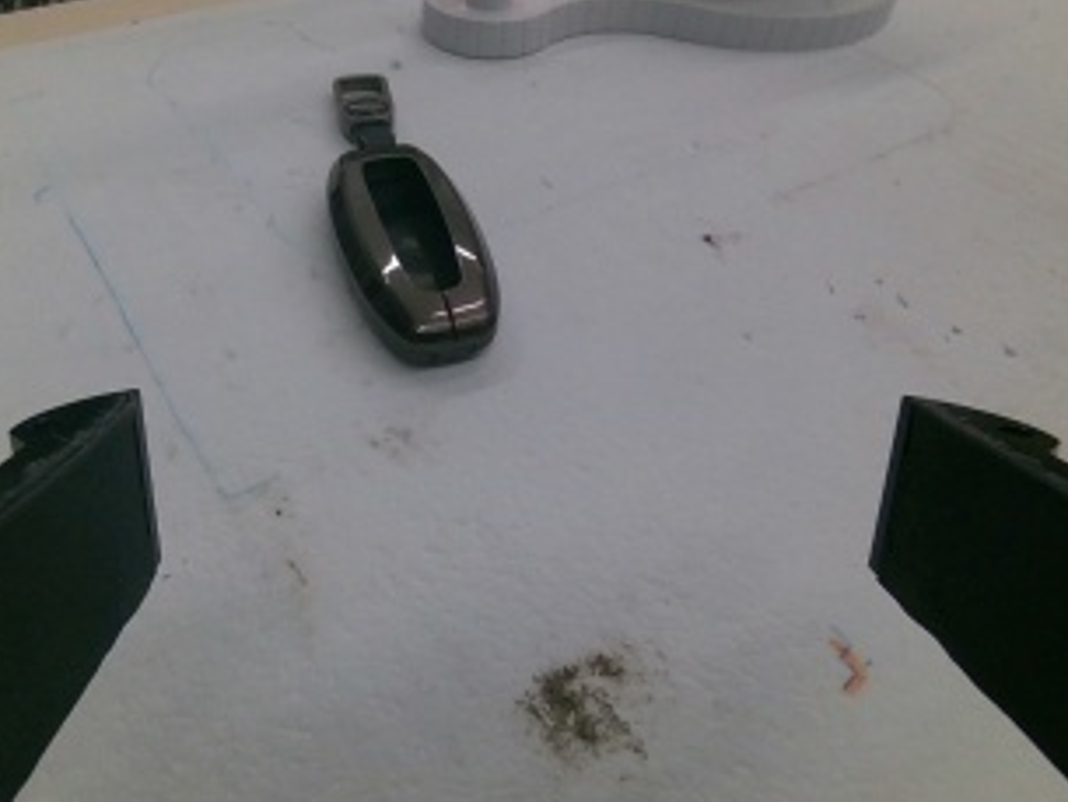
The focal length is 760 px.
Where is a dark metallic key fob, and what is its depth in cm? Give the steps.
Position in the image: (414, 250)
Endpoints: (341, 239), (460, 199)
Apparent size = √((460 − 341)² + (239 − 199)²) = 126 px
Real size ≈ 3.7 cm
Distance = focal length × real size / apparent size = 760 × 3.7 / 126 = 22.3 cm
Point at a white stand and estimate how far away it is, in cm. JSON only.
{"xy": [502, 12], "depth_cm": 32.6}
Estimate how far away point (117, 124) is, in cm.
28.1
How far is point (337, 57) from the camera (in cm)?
32.4
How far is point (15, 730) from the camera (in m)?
0.06
